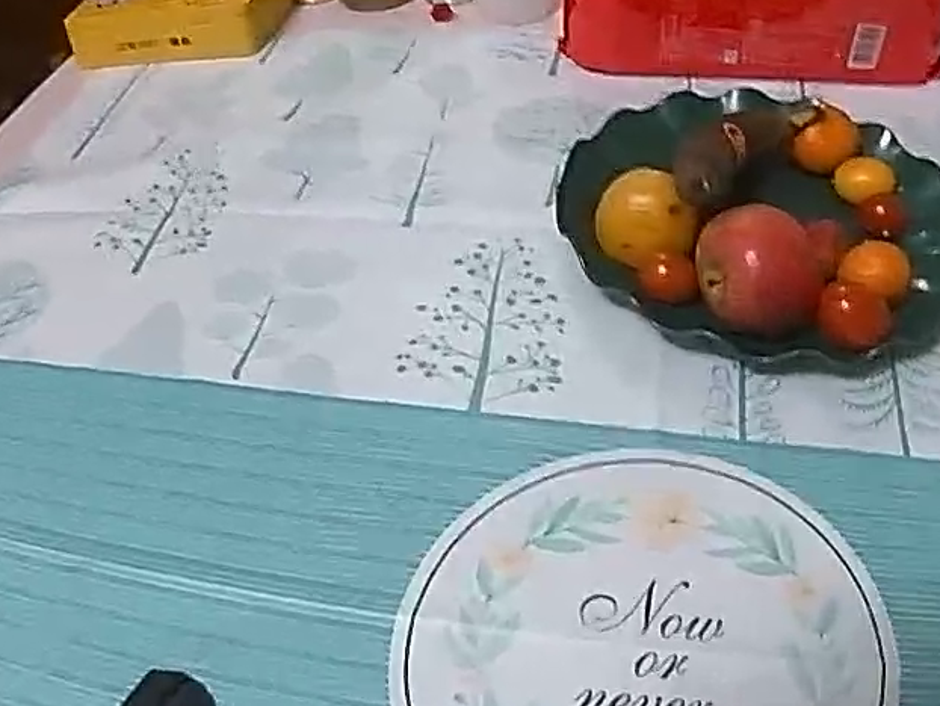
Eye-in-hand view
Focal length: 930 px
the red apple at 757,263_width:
5.9 cm
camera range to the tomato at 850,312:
43.0 cm
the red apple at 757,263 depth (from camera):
42.4 cm
